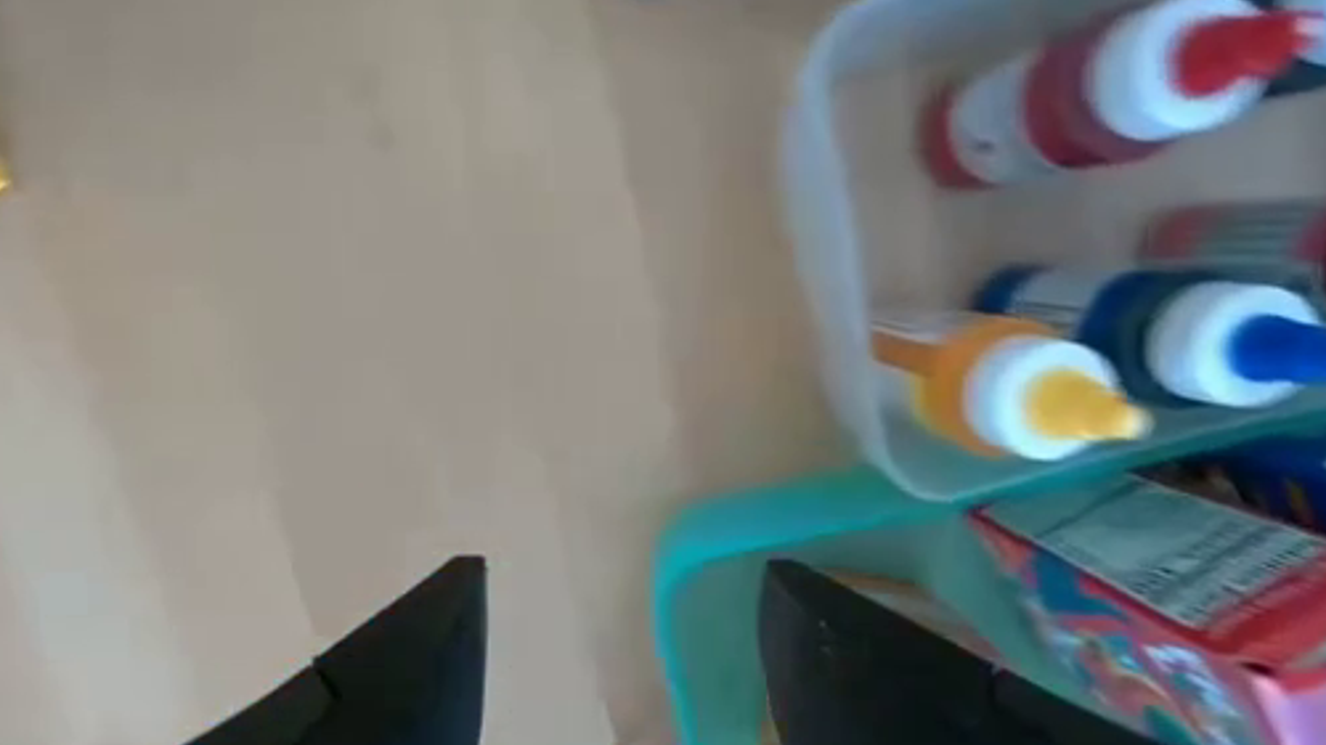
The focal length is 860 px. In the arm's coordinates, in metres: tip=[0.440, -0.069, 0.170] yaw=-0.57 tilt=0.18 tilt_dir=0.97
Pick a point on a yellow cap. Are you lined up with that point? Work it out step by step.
Yellow cap: pixel (1024, 391)
Where the gripper would land: (581, 408)
Error right in the image ≈ 0.095 m
Error up in the image ≈ 0.017 m
Image right, in the arm's axes = (cos(yaw), sin(yaw)) = (cos(-0.57), sin(-0.57)) = (0.842, -0.540)
Image up, in the arm's axes = (-sin(yaw), cos(yaw)) = (0.540, 0.842)
Move = error right * image right + error up * image up = 0.095 * (0.842, -0.540) + 0.017 * (0.540, 0.842) = (0.089, -0.037) m
Goal = tip + move = (0.440, -0.069) + (0.089, -0.037) = (0.529, -0.106) m
Distance to move = sqrt(0.089^2 + (-0.037)^2) = 0.096 m
Lined up (within 0.02 m)? 0.096 >= 0.02, so no
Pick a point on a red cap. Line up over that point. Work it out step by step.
Red cap: pixel (1226, 54)
Where the gripper would land: (581, 408)
Error right in the image ≈ 0.124 m
Error up in the image ≈ 0.086 m
Image right, in the arm's axes = (cos(yaw), sin(yaw)) = (cos(-0.57), sin(-0.57)) = (0.842, -0.540)
Image up, in the arm's axes = (-sin(yaw), cos(yaw)) = (0.540, 0.842)
Move = error right * image right + error up * image up = 0.124 * (0.842, -0.540) + 0.086 * (0.540, 0.842) = (0.151, 0.005) m
Goal = tip + move = (0.440, -0.069) + (0.151, 0.005) = (0.591, -0.064) m
Distance to move = sqrt(0.151^2 + 0.005^2) = 0.151 m
Lined up to begin with (within 0.02 m)? 0.151 >= 0.02, so no
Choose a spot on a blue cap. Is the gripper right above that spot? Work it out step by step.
Blue cap: pixel (1229, 338)
Where the gripper would land: (581, 408)
Error right in the image ≈ 0.139 m
Error up in the image ≈ 0.029 m
Image right, in the arm's axes = (cos(yaw), sin(yaw)) = (cos(-0.57), sin(-0.57)) = (0.842, -0.540)
Image up, in the arm's axes = (-sin(yaw), cos(yaw)) = (0.540, 0.842)
Move = error right * image right + error up * image up = 0.139 * (0.842, -0.540) + 0.029 * (0.540, 0.842) = (0.133, -0.051) m
Goal = tip + move = (0.440, -0.069) + (0.133, -0.051) = (0.573, -0.120) m
Distance to move = sqrt(0.133^2 + (-0.051)^2) = 0.142 m
Lined up (within 0.02 m)? 0.142 >= 0.02, so no
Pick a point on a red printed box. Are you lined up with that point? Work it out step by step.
Red printed box: pixel (1192, 603)
Where the gripper would land: (581, 408)
Error right in the image ≈ 0.138 m
Error up in the image ≈ -0.032 m
Image right, in the arm's axes = (cos(yaw), sin(yaw)) = (cos(-0.57), sin(-0.57)) = (0.842, -0.540)
Image up, in the arm's axes = (-sin(yaw), cos(yaw)) = (0.540, 0.842)
Move = error right * image right + error up * image up = 0.138 * (0.842, -0.540) + (-0.032) * (0.540, 0.842) = (0.099, -0.101) m
Goal = tip + move = (0.440, -0.069) + (0.099, -0.101) = (0.539, -0.170) m
Distance to move = sqrt(0.099^2 + (-0.101)^2) = 0.141 m
Lined up (within 0.02 m)? 0.141 >= 0.02, so no
